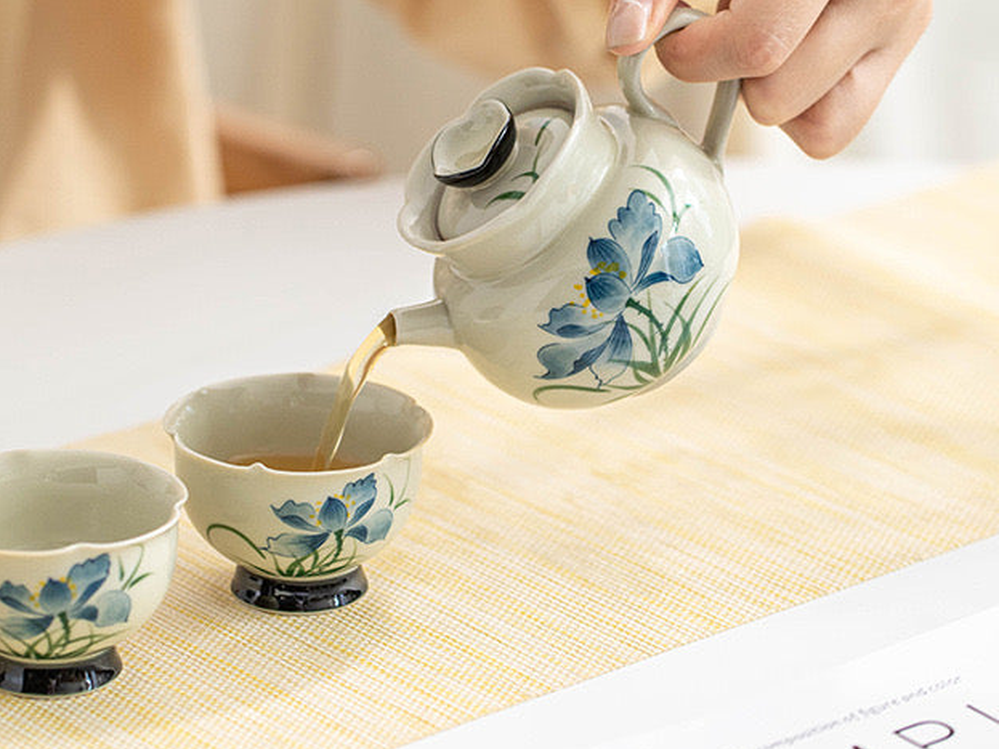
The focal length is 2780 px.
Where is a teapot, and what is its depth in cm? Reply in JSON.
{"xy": [573, 234], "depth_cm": 71.1}
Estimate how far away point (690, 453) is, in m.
0.823
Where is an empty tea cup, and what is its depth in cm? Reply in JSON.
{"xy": [48, 562], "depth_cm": 65.7}
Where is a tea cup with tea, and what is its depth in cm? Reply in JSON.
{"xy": [289, 488], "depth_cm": 70.1}
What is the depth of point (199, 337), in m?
0.930
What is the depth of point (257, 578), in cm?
72.7
